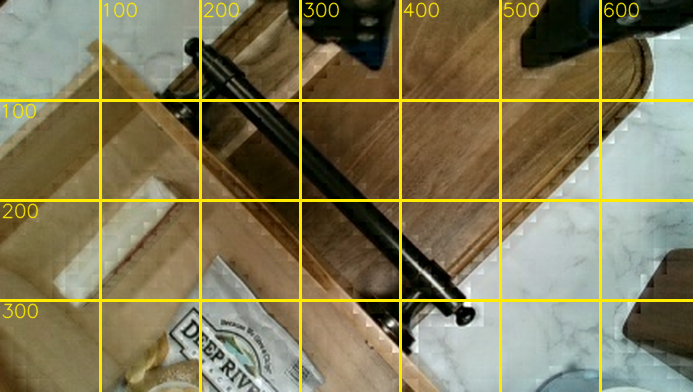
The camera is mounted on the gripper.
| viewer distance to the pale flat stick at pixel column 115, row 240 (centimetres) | 39 |
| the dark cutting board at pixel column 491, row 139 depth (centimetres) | 44 |
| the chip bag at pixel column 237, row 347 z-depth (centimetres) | 39 |
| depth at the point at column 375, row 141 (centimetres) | 45 |
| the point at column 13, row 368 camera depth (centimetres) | 41 |
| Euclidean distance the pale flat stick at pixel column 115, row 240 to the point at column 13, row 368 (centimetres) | 14 |
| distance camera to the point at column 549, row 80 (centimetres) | 45 |
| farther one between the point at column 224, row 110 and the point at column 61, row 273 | point at column 224, row 110 |
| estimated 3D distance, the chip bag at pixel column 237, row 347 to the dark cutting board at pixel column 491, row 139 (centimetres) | 27 |
